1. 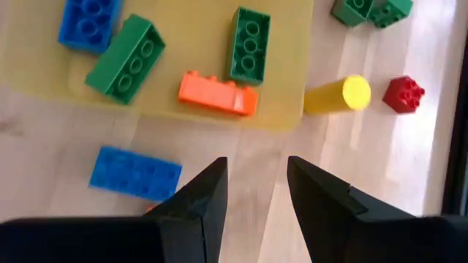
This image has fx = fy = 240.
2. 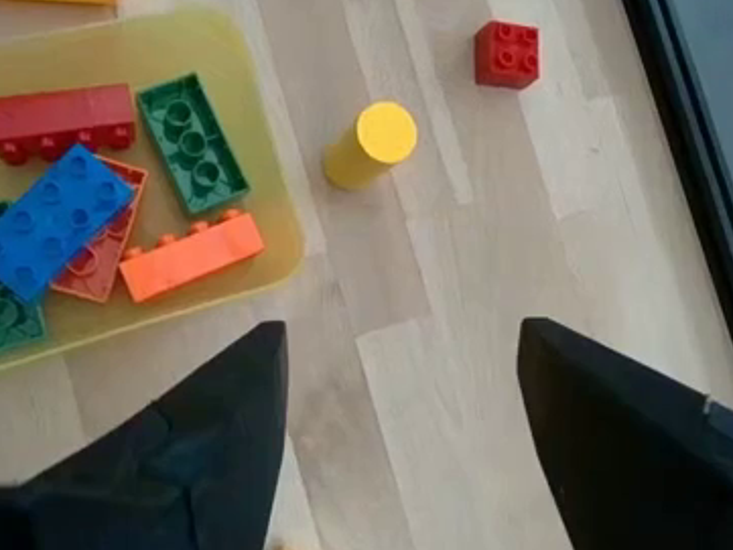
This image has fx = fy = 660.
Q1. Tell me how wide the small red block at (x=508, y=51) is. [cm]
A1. Roughly 3.7 cm.

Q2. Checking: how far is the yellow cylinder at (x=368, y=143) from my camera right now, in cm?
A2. Roughly 30.2 cm.

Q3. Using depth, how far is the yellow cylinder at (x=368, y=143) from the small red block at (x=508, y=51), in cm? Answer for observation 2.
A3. Roughly 12.8 cm.

